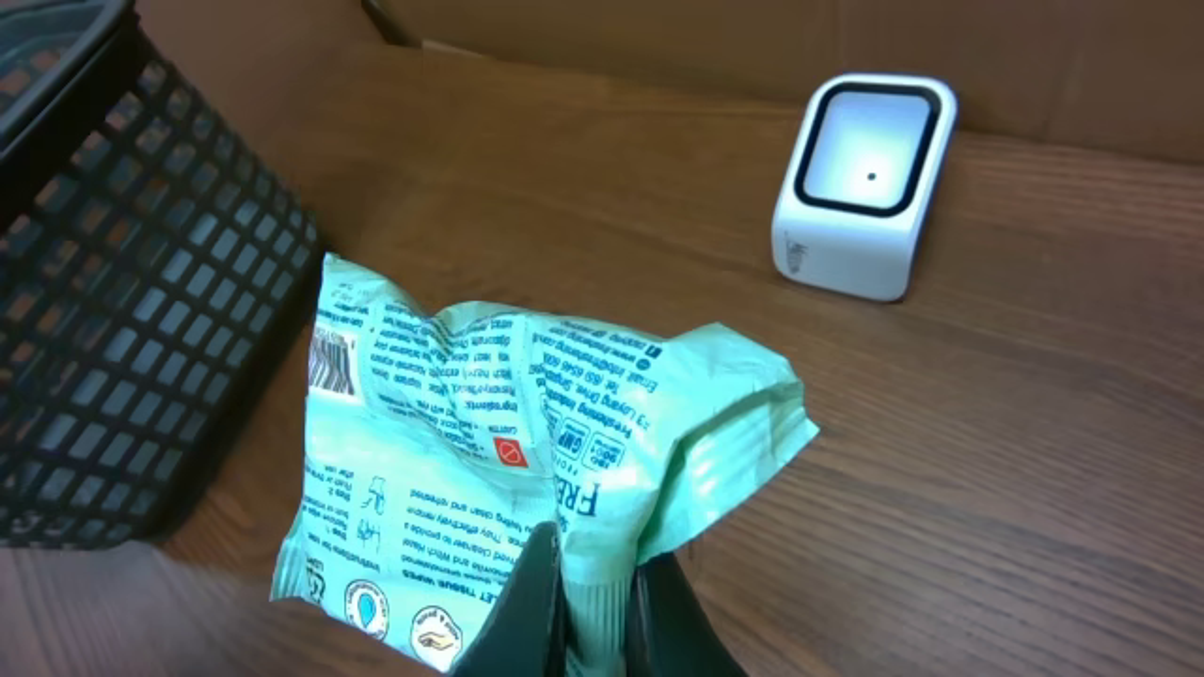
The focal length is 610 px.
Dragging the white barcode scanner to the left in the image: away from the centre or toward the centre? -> toward the centre
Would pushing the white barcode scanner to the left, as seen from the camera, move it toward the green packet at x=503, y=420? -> yes
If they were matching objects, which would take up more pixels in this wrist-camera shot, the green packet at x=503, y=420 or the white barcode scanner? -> the green packet
